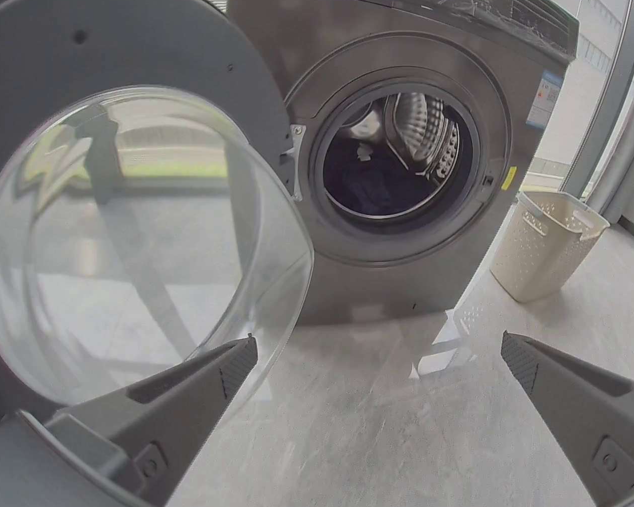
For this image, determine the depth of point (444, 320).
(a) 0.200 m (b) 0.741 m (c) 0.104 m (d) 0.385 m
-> b
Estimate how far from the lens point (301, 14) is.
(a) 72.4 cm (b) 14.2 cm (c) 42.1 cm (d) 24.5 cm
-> d
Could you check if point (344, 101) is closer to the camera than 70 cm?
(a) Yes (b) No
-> a
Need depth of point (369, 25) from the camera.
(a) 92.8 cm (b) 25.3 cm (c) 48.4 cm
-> b
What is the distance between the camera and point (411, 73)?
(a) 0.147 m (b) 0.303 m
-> b
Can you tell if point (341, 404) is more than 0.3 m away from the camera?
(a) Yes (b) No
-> a
